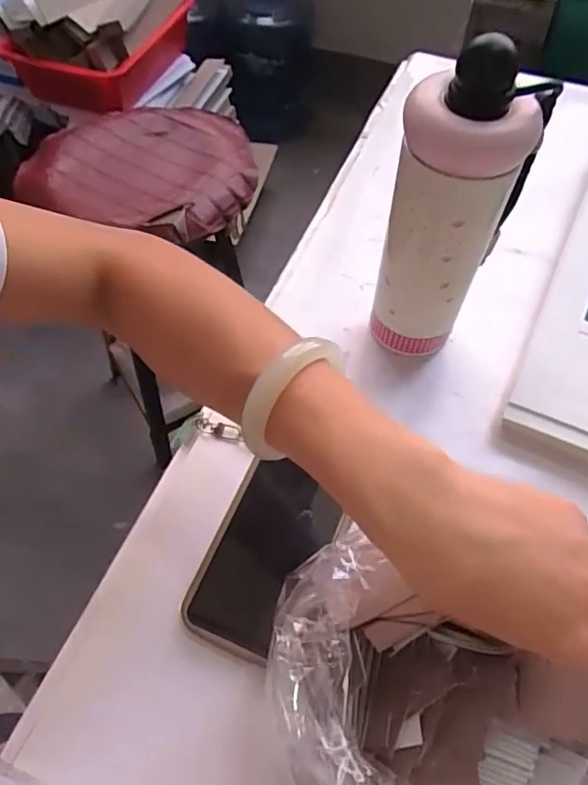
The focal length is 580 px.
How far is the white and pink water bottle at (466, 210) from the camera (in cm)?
41.3
